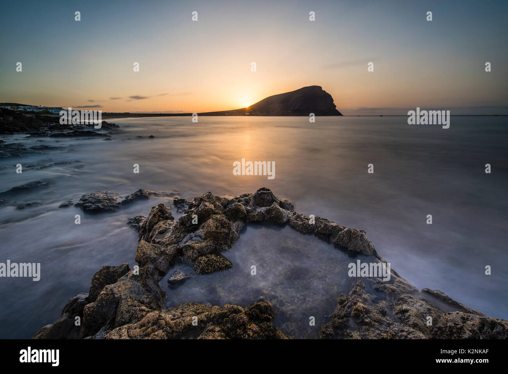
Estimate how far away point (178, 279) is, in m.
3.408
